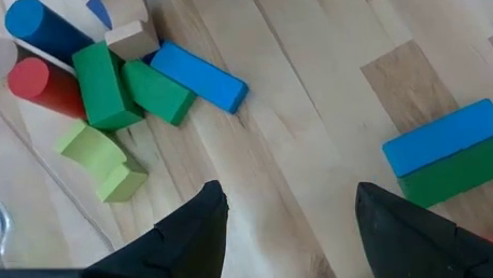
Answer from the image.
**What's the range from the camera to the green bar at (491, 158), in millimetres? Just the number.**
226

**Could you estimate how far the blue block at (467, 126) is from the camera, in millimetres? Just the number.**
231

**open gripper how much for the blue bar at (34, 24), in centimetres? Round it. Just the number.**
3

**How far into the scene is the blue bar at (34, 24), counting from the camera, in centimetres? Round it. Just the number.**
24

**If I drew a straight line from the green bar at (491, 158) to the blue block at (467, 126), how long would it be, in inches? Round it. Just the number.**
1

